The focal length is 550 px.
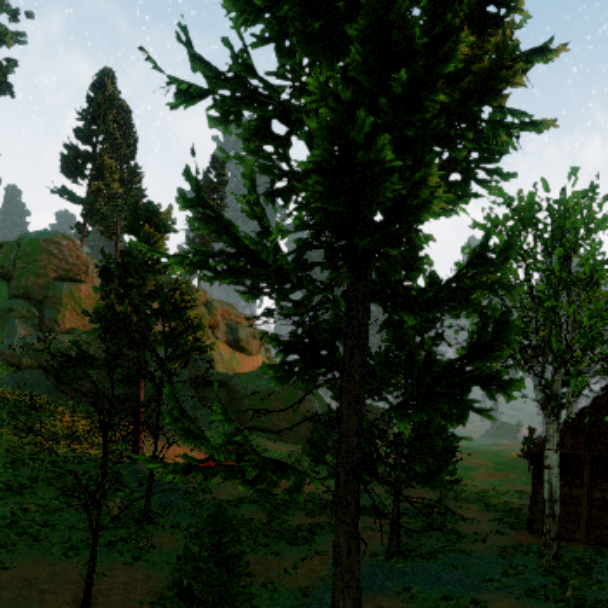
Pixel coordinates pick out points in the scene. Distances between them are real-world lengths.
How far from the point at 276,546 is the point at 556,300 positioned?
12304 millimetres

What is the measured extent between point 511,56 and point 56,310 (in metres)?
34.4

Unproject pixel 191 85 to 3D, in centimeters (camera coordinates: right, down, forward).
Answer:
(-195, -388, 1125)

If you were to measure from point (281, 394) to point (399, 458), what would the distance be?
23417mm

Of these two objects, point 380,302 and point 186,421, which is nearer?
point 186,421

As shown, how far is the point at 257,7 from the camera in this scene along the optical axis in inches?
400

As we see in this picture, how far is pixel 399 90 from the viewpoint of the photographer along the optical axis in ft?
28.6

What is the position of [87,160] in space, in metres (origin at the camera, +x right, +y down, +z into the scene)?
(-16.72, -10.88, 49.04)

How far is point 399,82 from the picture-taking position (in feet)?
27.9

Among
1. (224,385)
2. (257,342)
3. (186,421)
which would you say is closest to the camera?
(186,421)

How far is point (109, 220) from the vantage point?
167 ft

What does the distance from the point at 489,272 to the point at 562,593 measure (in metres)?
9.66

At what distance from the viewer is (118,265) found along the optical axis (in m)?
25.4

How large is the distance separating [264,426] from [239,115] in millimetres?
29689

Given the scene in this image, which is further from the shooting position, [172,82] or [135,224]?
[135,224]

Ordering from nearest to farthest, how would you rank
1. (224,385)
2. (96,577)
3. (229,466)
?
(229,466), (96,577), (224,385)

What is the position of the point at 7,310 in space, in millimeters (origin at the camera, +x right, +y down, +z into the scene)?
(-17896, 828, 37253)

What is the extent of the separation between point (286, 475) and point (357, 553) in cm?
234

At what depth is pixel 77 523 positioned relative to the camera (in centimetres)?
1874

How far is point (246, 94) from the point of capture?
10.9 metres

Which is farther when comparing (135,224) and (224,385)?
(224,385)

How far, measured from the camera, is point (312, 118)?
7507 mm

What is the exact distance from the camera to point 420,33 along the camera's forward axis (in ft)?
29.2
